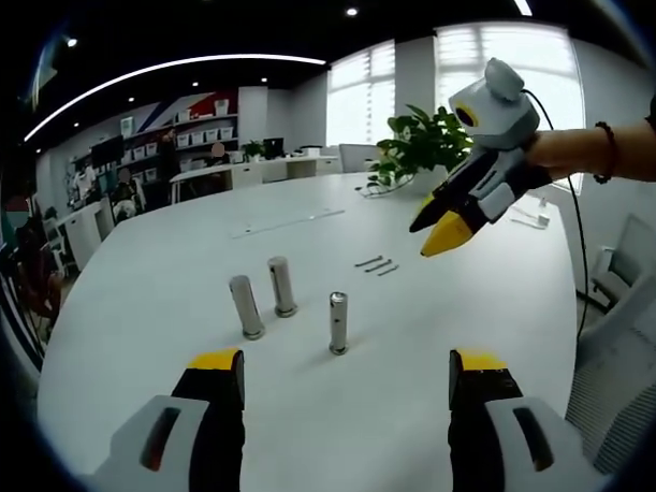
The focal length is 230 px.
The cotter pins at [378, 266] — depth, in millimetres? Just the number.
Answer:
332
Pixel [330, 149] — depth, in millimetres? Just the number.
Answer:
4100
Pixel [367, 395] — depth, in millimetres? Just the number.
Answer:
149
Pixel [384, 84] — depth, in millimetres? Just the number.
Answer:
2795
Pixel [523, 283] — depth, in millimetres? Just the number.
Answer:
267
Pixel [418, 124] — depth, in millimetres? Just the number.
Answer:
709
